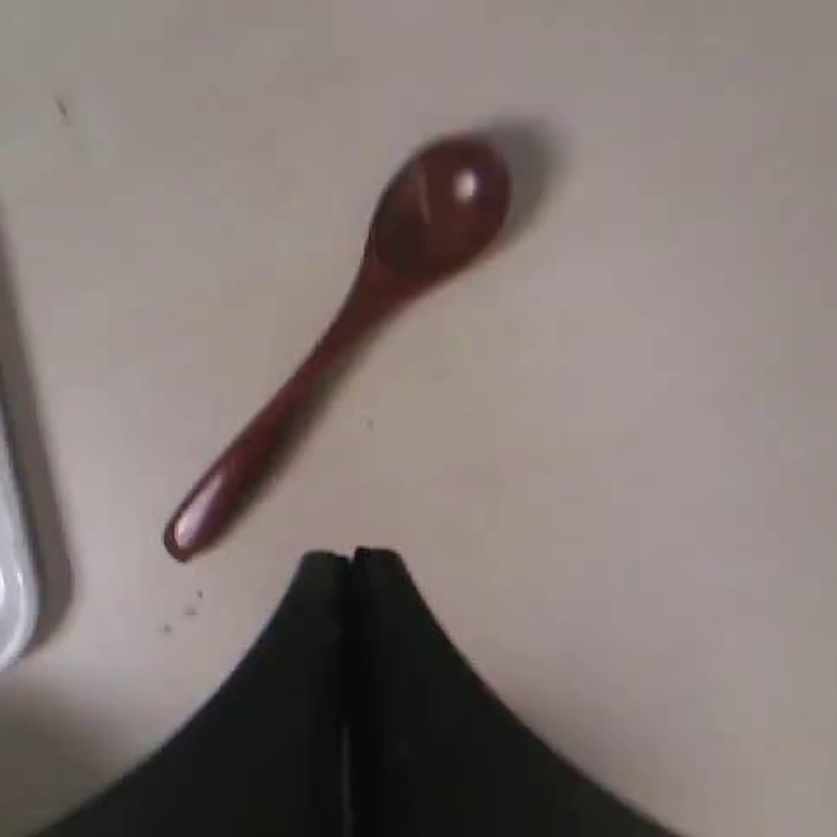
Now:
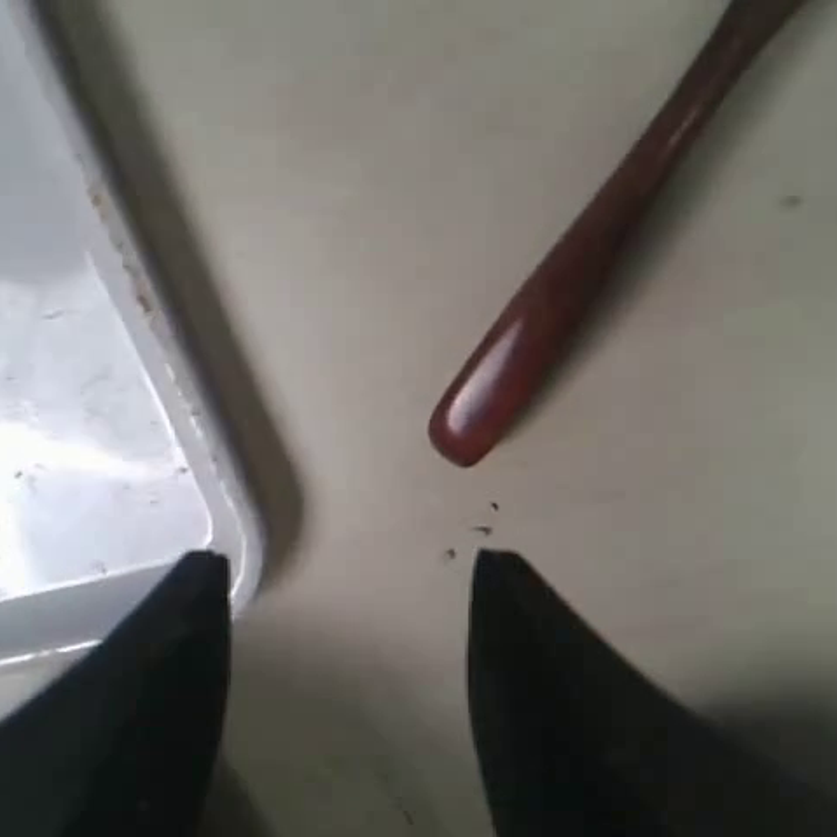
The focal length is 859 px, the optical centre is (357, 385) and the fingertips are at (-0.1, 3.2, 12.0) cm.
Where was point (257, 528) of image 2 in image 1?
[36, 599]
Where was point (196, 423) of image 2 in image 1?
[9, 520]
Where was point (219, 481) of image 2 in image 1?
[15, 561]
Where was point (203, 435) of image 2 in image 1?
[11, 527]
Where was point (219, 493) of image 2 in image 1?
[13, 570]
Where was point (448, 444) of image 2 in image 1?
[173, 547]
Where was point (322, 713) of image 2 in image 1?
[57, 754]
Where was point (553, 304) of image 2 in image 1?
[241, 463]
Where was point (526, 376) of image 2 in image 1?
[222, 506]
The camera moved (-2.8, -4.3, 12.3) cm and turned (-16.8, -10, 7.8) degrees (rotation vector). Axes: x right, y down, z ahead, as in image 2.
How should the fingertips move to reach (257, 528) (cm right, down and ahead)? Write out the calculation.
Match in image 1: (36, 599)
Lens distortion: small
Without the rotation = (36, 599) rotated by (16.8, 10, -7.8) degrees = (219, 368)
Disparity in y = 368 - 528 = -160 px
Pixels from centre = 368 - 385 = -17 px
Depth = (focal length * move down - pixels from centre * move ahead) / disparity = (859 * (-4.3) - (-17) * 12.3) / (-160) = (-3693.7 - (-209.1)) / (-160) = -3484.6 / (-160) = 21.8 cm
Right of the camera = (x - centre x) * depth / focal length = (257 - 357) * 21.8 / 859 = -2.5 cm
Down from the camera = (y - centre y) * depth / focal length = (528 - 385) * 21.8 / 859 = 3.6 cm
From the fingertips = (right, down, depth) - fingertips = (-2.5, 3.6, 21.8) - (-0.1, 3.2, 12.0) = (-2.4, 0.4, 9.8) cm
Between the fingers? no
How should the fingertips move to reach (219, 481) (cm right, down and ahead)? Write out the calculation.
Match in image 1: (15, 561)
Lens distortion: small
Without the rotation = (15, 561) rotated by (16.8, 10, -7.8) degrees = (193, 336)
Disparity in y = 336 - 481 = -145 px
Pixels from centre = 336 - 385 = -49 px
Depth = (focal length * move down - pixels from centre * move ahead) / disparity = (859 * (-4.3) - (-49) * 12.3) / (-145) = (-3693.7 - (-602.7)) / (-145) = -3091 / (-145) = 21.3 cm
Right of the camera = (x - centre x) * depth / focal length = (219 - 357) * 21.3 / 859 = -3.4 cm
Down from the camera = (y - centre y) * depth / focal length = (481 - 385) * 21.3 / 859 = 2.4 cm
From the fingertips = (right, down, depth) - fingertips = (-3.4, 2.4, 21.3) - (-0.1, 3.2, 12.0) = (-3.3, -0.8, 9.3) cm
Between the fingers? no
